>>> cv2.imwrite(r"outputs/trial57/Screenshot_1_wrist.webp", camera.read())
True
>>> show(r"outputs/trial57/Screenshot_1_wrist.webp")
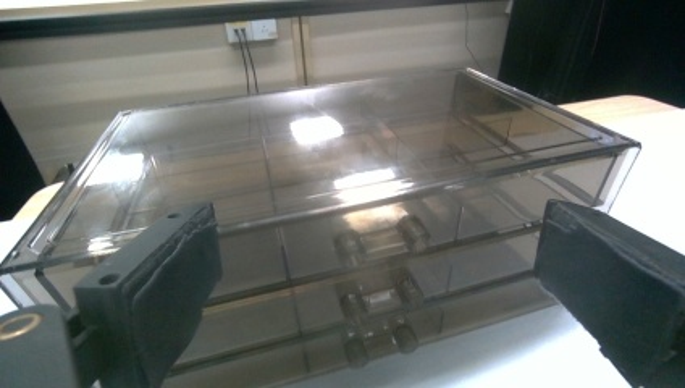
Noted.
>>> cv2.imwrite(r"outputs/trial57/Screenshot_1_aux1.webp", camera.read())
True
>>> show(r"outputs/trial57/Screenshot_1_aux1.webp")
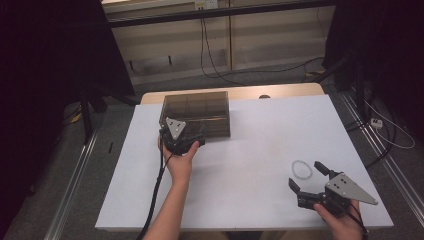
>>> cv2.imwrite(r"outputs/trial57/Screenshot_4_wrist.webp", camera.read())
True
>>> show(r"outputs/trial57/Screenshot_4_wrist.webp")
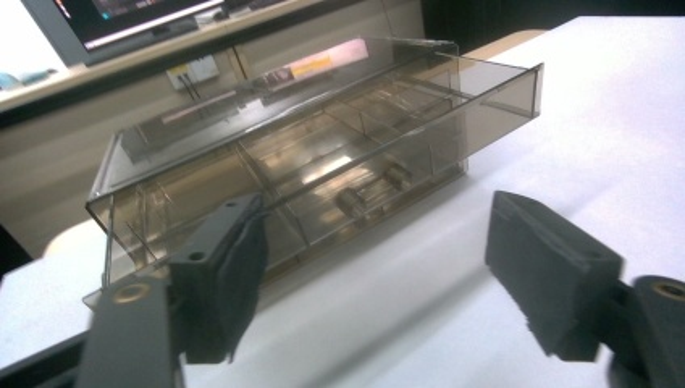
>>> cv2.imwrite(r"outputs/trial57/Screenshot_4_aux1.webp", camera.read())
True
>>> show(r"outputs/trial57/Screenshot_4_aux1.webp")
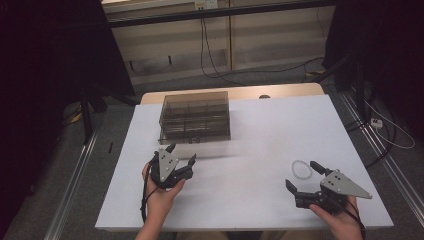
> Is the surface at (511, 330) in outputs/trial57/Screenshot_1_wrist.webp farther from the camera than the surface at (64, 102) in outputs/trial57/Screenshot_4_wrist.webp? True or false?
False
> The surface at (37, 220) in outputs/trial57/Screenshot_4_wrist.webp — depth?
About 126.0 centimeters
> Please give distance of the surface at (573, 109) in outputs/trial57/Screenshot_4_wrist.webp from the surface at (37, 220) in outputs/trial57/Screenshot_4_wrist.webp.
About 162.8 centimeters
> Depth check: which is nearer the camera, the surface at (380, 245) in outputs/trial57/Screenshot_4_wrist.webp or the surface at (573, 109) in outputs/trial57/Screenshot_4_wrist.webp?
The surface at (380, 245) in outputs/trial57/Screenshot_4_wrist.webp
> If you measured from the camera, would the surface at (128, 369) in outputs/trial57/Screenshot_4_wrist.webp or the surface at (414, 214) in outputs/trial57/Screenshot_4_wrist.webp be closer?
The surface at (128, 369) in outputs/trial57/Screenshot_4_wrist.webp
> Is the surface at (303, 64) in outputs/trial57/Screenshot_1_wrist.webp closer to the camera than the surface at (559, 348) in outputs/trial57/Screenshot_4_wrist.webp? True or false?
False
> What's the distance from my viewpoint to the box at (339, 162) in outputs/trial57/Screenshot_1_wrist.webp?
About 26.4 centimeters
